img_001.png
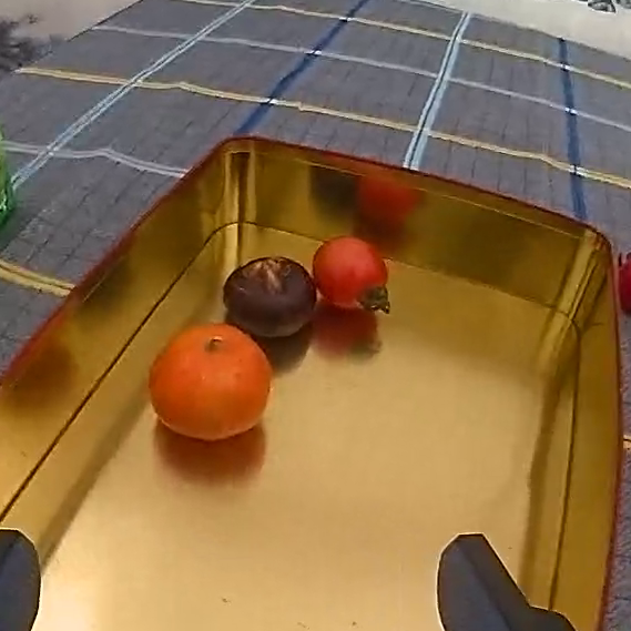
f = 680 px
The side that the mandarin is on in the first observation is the left.
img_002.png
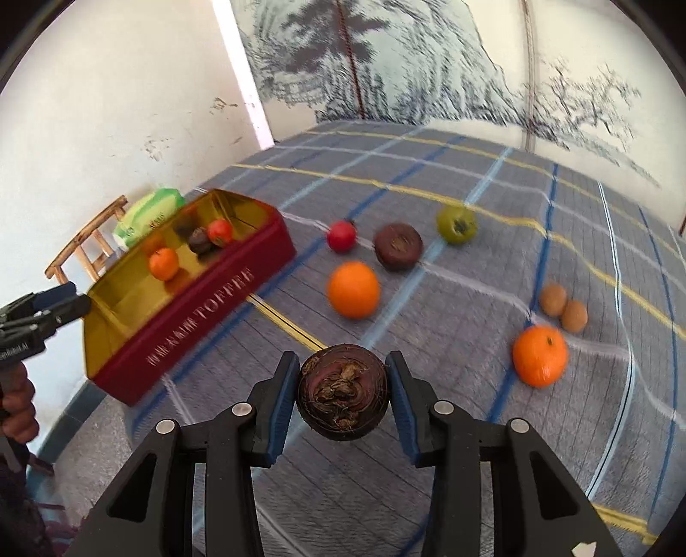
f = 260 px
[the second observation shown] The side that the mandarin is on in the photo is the right.
